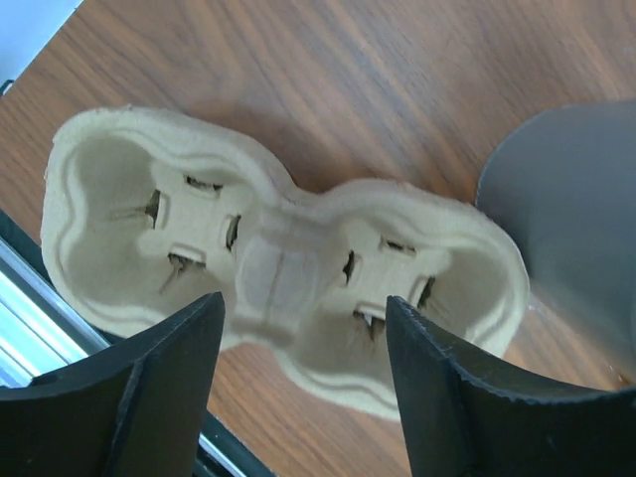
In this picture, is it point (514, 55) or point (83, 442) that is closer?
point (83, 442)

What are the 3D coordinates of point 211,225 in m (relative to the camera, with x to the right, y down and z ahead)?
(-0.061, -0.009, 0.207)

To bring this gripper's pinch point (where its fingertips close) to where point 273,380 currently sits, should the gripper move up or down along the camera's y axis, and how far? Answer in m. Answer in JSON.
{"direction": "down", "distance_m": 0.071}

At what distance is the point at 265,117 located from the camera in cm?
22.1

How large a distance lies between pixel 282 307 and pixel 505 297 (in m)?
0.096

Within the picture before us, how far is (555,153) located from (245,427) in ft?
0.852

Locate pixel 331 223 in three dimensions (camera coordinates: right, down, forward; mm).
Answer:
(3, -8, 164)

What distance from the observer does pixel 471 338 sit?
172 millimetres

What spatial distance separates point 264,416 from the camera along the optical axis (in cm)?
27.5

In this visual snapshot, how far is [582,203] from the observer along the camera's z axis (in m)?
0.136

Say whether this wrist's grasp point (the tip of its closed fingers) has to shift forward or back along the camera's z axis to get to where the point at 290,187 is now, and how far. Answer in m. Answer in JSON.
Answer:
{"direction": "forward", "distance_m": 0.025}

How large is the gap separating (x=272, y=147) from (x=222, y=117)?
3.3 centimetres

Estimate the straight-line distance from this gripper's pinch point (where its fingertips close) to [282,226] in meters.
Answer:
0.036

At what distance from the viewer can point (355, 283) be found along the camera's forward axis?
0.210 m

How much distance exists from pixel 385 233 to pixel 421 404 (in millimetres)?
100

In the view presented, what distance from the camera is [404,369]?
0.117 m

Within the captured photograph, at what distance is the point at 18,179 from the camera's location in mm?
242

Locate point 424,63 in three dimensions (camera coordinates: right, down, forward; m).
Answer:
(0.054, -0.096, 0.208)

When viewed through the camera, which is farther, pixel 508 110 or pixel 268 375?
pixel 268 375

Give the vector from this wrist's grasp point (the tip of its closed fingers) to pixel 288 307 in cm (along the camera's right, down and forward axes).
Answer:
(-0.8, 0.5, 2.4)

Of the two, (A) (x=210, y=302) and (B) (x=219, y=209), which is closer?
(A) (x=210, y=302)

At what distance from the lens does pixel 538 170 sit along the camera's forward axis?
17.3 centimetres

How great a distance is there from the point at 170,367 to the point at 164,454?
0.068ft

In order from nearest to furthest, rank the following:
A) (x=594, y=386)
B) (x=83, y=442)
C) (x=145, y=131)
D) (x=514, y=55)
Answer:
(x=83, y=442) < (x=145, y=131) < (x=514, y=55) < (x=594, y=386)

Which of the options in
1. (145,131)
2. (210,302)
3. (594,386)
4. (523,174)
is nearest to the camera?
(210,302)

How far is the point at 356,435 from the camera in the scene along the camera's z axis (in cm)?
27.4

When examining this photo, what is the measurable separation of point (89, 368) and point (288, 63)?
0.604ft
